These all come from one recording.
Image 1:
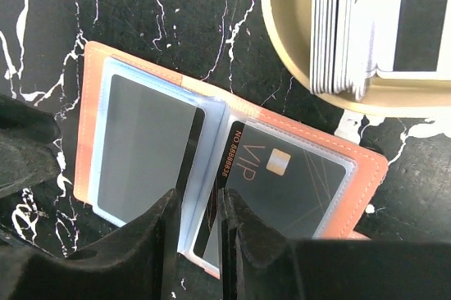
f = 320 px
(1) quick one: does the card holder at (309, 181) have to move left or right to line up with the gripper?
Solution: left
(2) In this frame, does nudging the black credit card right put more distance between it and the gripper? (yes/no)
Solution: yes
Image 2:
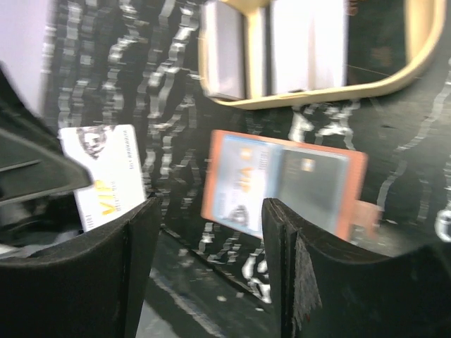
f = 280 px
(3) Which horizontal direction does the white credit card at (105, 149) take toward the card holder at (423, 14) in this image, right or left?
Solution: right
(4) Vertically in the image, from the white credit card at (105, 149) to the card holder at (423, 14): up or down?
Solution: up
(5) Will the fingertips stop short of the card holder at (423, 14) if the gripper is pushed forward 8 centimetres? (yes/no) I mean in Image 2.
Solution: yes
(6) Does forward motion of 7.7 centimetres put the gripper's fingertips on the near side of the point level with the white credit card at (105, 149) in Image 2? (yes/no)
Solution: no
